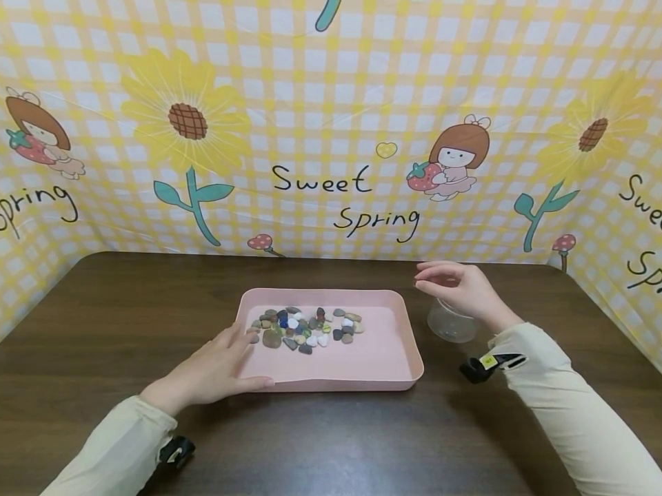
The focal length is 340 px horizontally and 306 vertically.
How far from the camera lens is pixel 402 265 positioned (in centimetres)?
71.9

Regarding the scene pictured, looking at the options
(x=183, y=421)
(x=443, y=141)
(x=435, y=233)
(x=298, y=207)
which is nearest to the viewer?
(x=183, y=421)

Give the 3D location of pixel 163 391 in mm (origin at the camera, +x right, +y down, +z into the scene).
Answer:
(-171, 162, 339)

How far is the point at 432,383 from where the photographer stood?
486mm

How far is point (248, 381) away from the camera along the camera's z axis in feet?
1.31

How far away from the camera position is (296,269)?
0.69 metres

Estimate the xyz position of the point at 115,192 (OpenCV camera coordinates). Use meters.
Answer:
(-0.358, -0.103, 0.555)

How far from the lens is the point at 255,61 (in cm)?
41.2

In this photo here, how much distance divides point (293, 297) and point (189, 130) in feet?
1.11

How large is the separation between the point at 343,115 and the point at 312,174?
4.28 inches

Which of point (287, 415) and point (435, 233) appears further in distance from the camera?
point (435, 233)

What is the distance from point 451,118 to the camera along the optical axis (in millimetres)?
488

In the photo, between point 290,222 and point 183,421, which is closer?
point 183,421

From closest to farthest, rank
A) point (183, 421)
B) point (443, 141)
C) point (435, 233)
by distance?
point (183, 421)
point (443, 141)
point (435, 233)

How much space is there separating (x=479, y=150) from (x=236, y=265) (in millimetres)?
502

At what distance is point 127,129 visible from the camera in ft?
1.62

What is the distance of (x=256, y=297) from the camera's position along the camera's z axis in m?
0.59

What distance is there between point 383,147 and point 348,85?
10.9 cm

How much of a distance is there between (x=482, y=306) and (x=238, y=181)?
0.42 m

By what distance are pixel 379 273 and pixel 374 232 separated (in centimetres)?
11.1

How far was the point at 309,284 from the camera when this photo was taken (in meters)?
0.66

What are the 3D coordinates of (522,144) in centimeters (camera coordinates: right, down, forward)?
(29.7, -17.9, 52.5)
